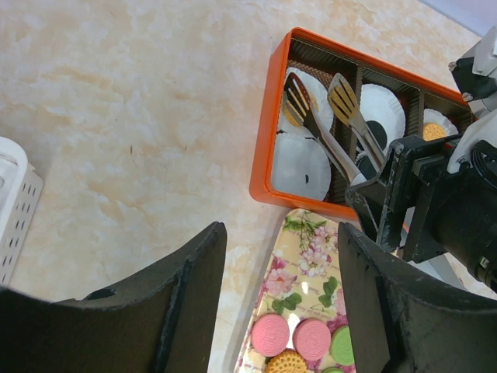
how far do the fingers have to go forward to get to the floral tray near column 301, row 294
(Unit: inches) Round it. I'd say 3 inches.
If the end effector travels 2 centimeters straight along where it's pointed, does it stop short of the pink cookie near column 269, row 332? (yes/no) Yes.
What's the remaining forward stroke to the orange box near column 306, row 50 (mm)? Estimated 321 millimeters.
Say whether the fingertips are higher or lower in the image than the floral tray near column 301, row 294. In the image, the fingertips appear higher than the floral tray near column 301, row 294.
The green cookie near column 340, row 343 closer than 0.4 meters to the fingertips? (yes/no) Yes.
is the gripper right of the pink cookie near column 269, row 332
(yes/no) Yes.
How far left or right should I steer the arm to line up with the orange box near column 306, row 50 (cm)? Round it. Just about 3 centimeters right.
